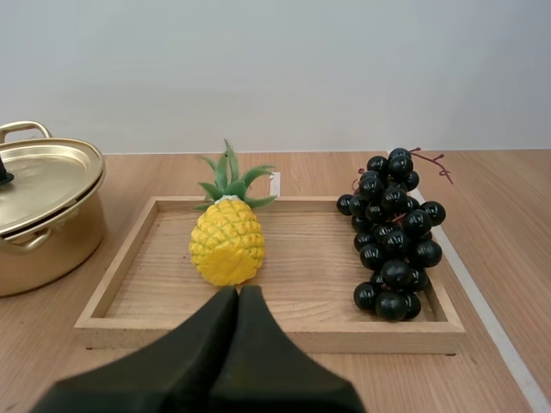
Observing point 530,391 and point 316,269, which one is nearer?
point 530,391

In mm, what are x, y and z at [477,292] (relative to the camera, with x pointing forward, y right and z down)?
(271, 162, 68)

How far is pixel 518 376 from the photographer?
21.5 cm

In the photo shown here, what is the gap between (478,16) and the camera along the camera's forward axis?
377mm

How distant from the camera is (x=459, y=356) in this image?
22.7cm

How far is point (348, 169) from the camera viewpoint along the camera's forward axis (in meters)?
0.438

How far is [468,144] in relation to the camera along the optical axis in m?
0.473

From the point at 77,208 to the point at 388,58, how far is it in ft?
1.233

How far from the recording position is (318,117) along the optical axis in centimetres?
45.3

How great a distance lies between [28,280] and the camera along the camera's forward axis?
0.269m

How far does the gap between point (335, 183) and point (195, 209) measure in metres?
0.172

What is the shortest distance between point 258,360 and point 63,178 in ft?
0.991

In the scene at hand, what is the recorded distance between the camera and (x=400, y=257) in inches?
9.81

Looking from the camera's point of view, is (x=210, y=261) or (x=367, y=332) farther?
(x=210, y=261)

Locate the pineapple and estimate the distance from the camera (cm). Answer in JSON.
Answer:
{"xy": [225, 243], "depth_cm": 23.6}

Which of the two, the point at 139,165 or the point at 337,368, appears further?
the point at 139,165

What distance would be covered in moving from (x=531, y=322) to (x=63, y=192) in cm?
38.3

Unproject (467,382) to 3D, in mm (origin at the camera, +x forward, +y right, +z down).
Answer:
(213, 121, 112)
